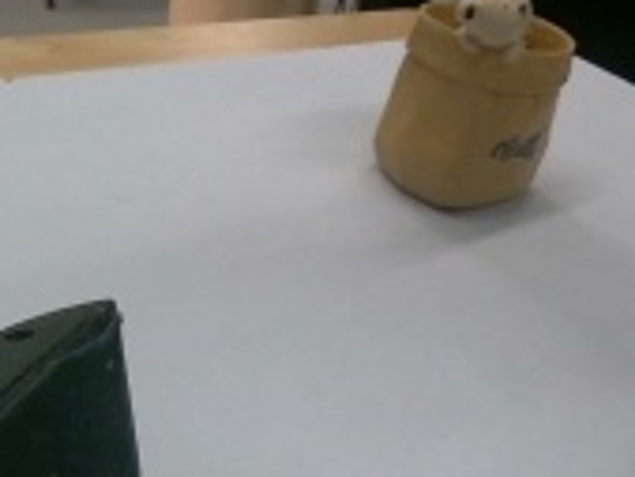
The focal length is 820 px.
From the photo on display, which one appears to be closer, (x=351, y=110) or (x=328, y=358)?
(x=328, y=358)

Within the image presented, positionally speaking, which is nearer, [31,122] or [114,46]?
[31,122]

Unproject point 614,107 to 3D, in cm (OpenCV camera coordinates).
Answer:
(20.1, -9.0, 53.7)

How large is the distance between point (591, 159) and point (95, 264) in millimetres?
283

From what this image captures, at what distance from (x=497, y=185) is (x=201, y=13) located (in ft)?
6.577

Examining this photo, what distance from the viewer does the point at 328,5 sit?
1952mm

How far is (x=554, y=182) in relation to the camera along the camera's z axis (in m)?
0.421

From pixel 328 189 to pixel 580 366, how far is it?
144 mm

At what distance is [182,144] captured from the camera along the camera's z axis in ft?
1.292

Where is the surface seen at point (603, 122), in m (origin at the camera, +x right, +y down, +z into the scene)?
(0.184, -0.076, 0.511)

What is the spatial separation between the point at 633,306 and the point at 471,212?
89 millimetres

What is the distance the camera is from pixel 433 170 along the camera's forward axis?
1.204ft

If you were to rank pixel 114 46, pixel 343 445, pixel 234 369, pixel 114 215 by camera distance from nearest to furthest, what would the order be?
pixel 343 445
pixel 234 369
pixel 114 215
pixel 114 46

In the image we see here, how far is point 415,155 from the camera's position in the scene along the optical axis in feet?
1.215

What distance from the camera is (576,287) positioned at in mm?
336

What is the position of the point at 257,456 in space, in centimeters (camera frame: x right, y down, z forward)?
(-1.7, 6.3, 23.5)

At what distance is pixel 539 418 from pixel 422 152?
14.7 centimetres

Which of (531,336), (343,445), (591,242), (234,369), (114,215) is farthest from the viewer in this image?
(591,242)

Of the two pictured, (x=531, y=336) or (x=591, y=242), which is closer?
(x=531, y=336)

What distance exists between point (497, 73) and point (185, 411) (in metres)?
0.193

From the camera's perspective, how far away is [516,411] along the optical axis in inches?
10.40

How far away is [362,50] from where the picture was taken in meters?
0.542

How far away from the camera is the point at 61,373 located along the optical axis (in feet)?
0.268
